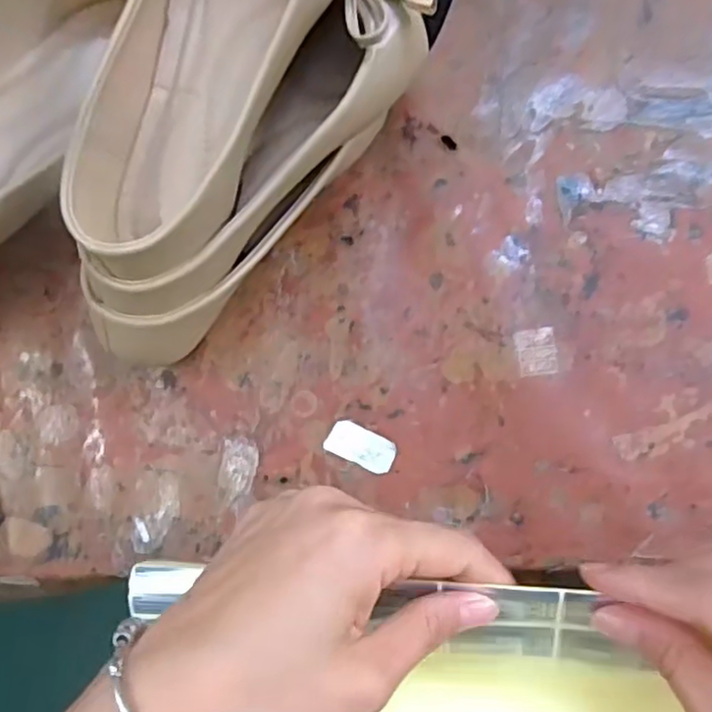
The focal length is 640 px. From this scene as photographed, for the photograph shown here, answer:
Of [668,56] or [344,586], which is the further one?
[668,56]

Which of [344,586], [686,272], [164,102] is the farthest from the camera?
[686,272]

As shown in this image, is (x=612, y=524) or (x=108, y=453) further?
(x=108, y=453)

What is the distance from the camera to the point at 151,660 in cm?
18.4

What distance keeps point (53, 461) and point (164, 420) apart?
0.241 feet

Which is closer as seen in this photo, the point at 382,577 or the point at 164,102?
the point at 382,577

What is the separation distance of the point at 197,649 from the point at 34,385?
0.268 metres

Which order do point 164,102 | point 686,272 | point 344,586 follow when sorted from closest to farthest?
point 344,586 → point 164,102 → point 686,272

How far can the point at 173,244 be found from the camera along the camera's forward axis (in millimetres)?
287

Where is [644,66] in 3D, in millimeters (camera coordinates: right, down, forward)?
(162, -159, 385)

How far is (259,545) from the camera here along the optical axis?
0.204 m

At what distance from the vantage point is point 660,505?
346 mm

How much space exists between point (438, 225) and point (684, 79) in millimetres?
156

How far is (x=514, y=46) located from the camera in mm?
394

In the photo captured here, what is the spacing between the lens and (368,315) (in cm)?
37.9

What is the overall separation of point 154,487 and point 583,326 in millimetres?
266

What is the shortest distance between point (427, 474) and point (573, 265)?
14.4 centimetres

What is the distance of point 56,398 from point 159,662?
250 mm

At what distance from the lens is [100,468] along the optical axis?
1.252 feet

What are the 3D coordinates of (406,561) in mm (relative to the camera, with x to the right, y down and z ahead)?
(16, 64, 193)

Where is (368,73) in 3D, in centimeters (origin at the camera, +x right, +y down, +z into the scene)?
(0.5, -12.2, 30.3)

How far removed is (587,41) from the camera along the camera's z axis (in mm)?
390

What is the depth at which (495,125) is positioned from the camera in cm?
38.6
